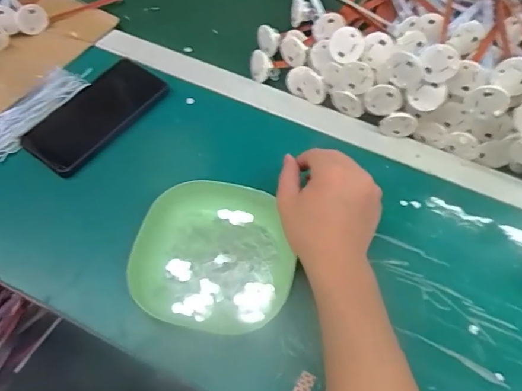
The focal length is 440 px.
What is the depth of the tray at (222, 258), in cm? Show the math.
Opposite edges: (128, 259), (297, 259)
Real size parallel to the image plane ≈ 15.7 cm
Size in pixels = 297 − 128 = 169 px
Depth = focal length × real size ÷ size in pixels = 440 × 15.7 ÷ 169 = 40.9 cm
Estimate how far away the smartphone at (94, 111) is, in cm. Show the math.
Opposite edges: (42, 162), (150, 72)
Real size parallel to the image plane ≈ 15.9 cm
Size in pixels = √((150 − 42)² + (162 − 72)²) = 141 px
Depth = focal length × real size ÷ size in pixels = 440 × 15.9 ÷ 141 = 49.6 cm
